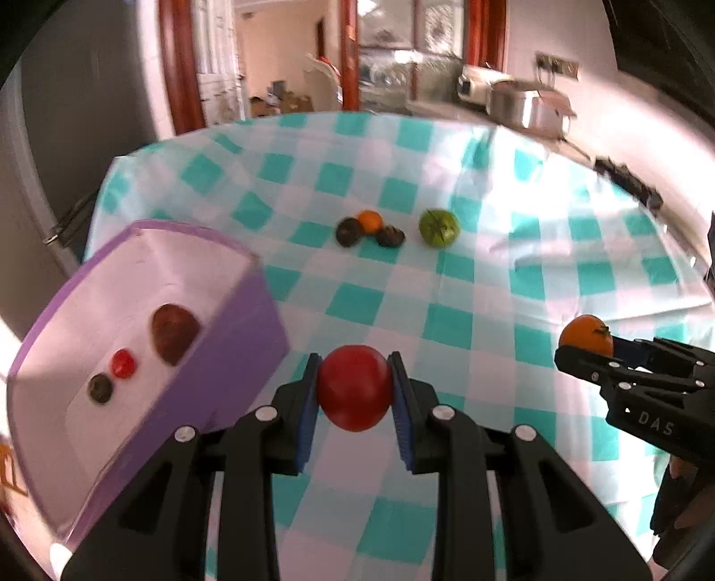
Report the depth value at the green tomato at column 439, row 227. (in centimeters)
36.5 centimeters
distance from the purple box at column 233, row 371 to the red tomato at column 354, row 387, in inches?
5.3 inches
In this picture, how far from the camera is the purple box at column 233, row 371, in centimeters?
19.4 centimeters
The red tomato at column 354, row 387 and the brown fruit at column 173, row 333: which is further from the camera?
The brown fruit
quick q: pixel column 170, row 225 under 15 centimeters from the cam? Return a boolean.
False
